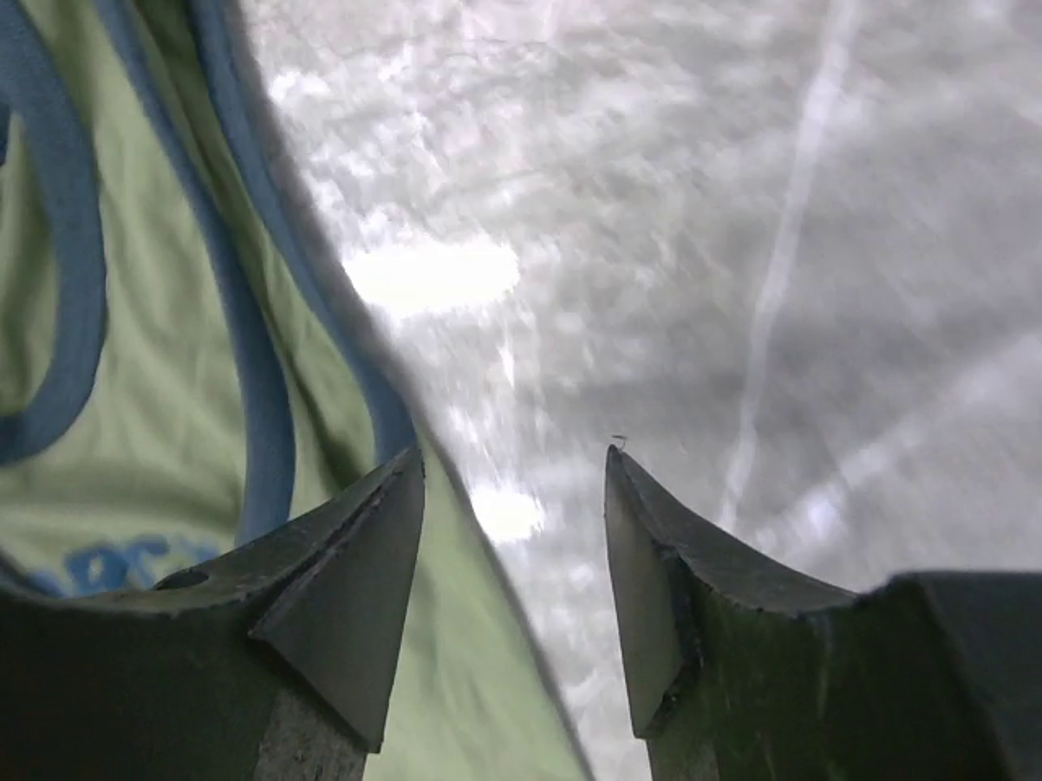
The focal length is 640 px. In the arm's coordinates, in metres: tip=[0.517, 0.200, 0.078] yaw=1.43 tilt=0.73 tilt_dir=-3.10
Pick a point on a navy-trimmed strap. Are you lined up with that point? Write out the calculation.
Navy-trimmed strap: at (35, 93)
Where the gripper would land if it went straight down: (547, 417)
Offset right in the picture ≈ -0.165 m
Offset up in the picture ≈ 0.103 m
Picture right, in the arm's axes = (cos(yaw), sin(yaw)) = (cos(1.43), sin(1.43)) = (0.140, 0.990)
Picture up, in the arm's axes = (-sin(yaw), cos(yaw)) = (-0.990, 0.140)
Move = offset right × picture right + offset up × picture up = -0.165 × (0.140, 0.990) + 0.103 × (-0.990, 0.140) = (-0.125, -0.149) m
Goal = tip + move = (0.517, 0.200) + (-0.125, -0.149) = (0.392, 0.051) m
Distance to move = √((-0.125)² + (-0.149)²) = 0.194 m
Lined up (within 0.02 m)? 0.194 ≥ 0.02, so no
